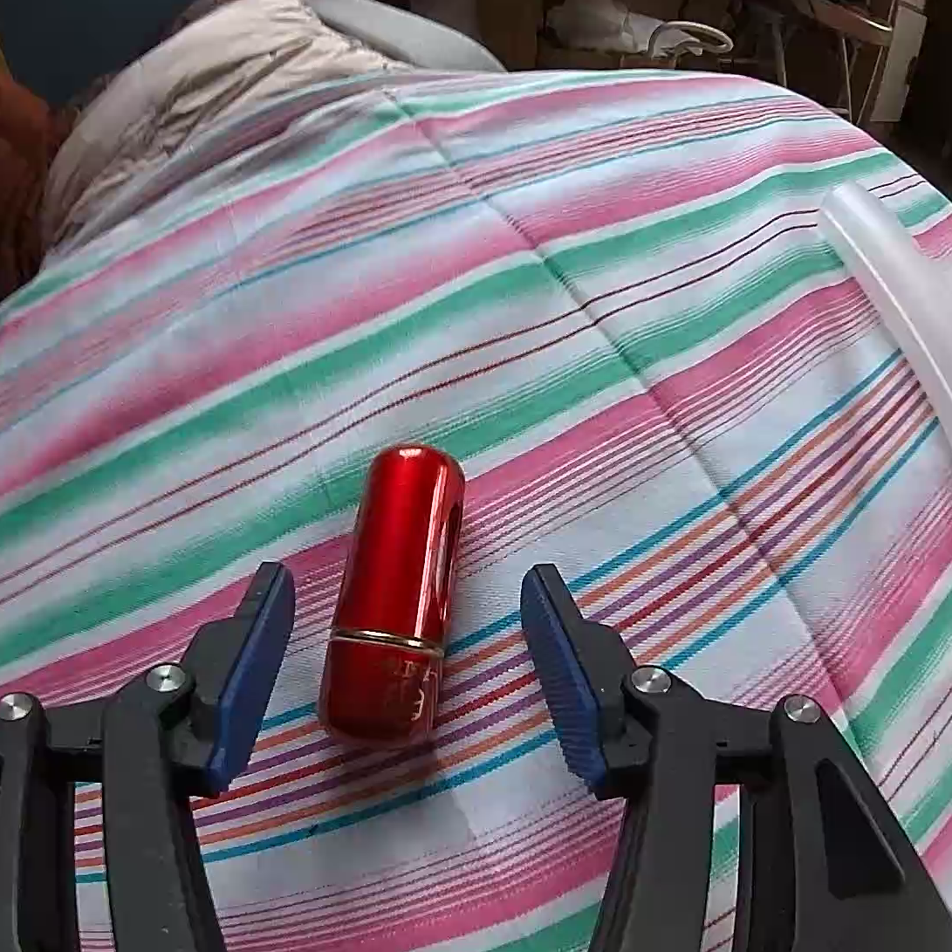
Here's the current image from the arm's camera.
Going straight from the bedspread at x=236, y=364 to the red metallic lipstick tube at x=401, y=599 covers 10.8 centimetres.
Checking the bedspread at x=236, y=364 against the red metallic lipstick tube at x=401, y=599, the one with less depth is the red metallic lipstick tube.
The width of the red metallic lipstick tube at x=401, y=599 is 2.5 centimetres.
